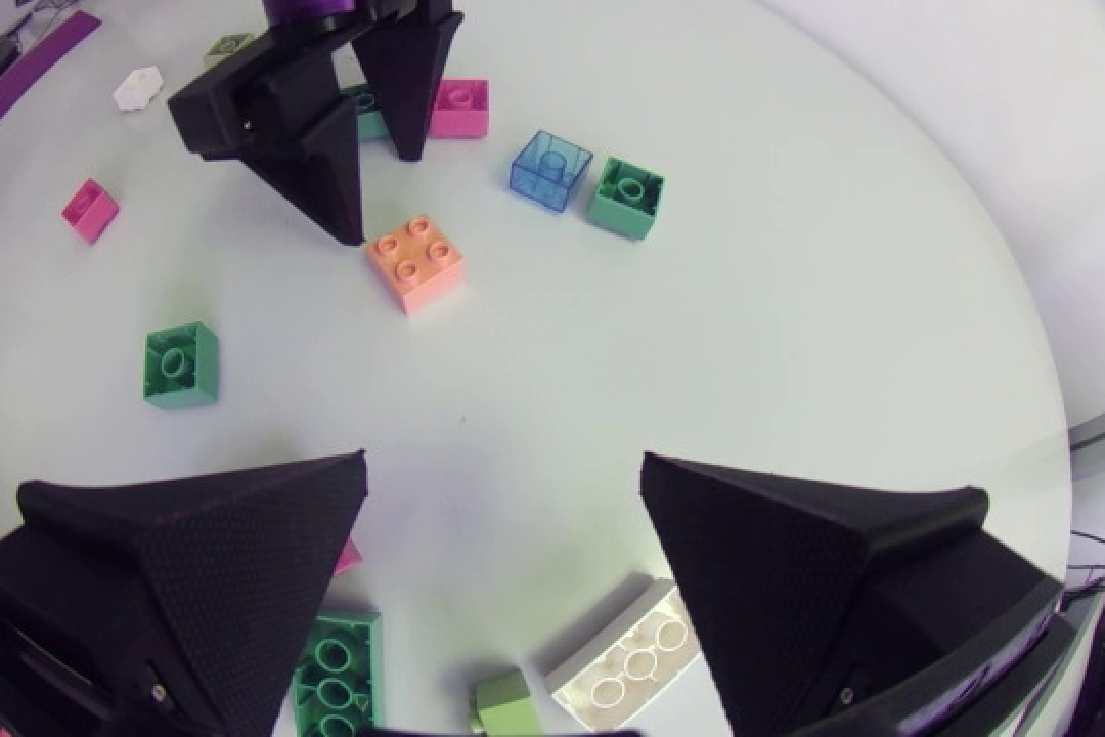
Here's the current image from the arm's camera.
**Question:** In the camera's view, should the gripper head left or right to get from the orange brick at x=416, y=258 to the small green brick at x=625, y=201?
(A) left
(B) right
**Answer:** B

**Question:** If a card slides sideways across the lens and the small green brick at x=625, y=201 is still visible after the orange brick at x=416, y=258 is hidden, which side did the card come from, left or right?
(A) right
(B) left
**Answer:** B

